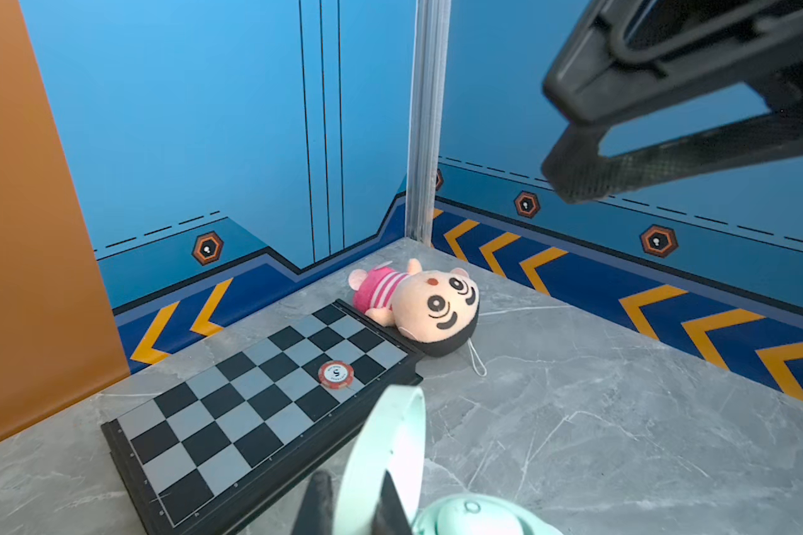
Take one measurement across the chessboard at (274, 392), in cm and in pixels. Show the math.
Physical span ≈ 31.2 cm
Edge pixels: (135, 507), (366, 318)
Span in pixels = sqrt((366 - 135)^2 + (507 - 318)^2) = 298 px
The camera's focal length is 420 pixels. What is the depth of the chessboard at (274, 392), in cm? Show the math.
Distance = focal length * physical span / span in pixels = 420 * 31.2 / 298 = 44.0 cm
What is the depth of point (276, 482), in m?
0.393
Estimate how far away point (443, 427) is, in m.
0.465
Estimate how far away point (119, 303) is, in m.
0.529
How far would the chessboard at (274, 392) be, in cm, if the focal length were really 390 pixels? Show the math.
Distance = focal length * physical span / span in pixels = 390 * 31.2 / 298 = 40.8 cm
